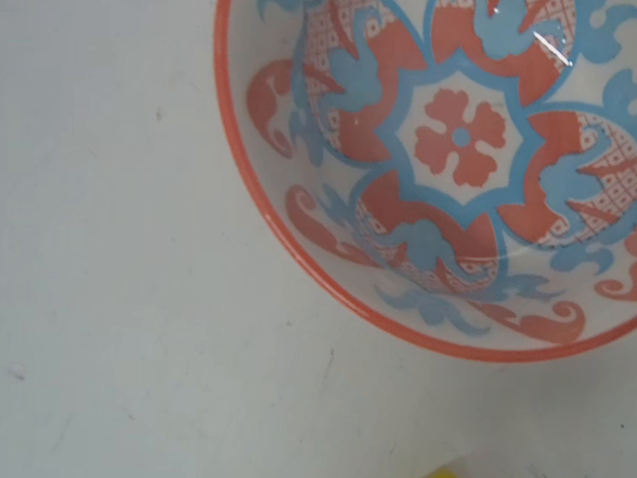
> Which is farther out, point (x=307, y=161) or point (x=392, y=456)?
Point (x=392, y=456).
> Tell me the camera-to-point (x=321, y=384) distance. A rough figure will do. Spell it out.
Seventeen centimetres.
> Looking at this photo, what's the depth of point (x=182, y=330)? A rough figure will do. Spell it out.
Seventeen centimetres.
